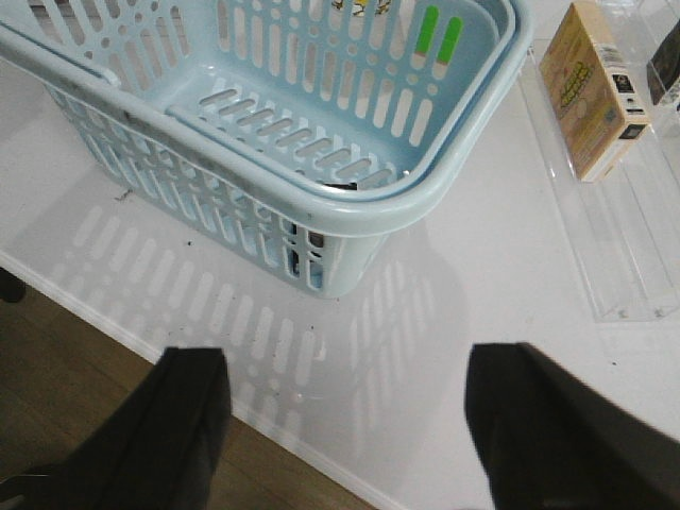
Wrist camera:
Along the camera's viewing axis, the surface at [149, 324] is 40.1 cm out.
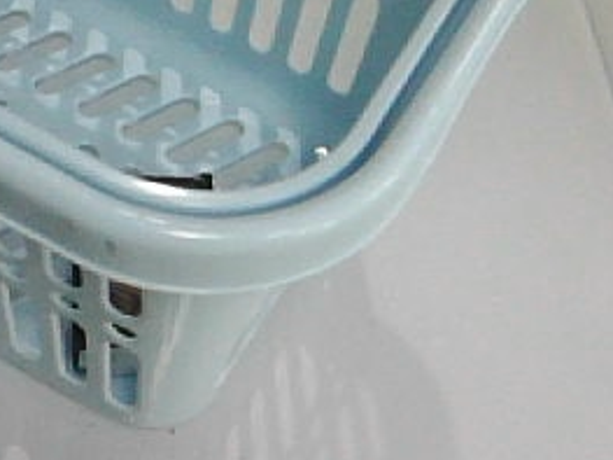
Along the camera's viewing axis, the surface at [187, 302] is 30.6 cm out.
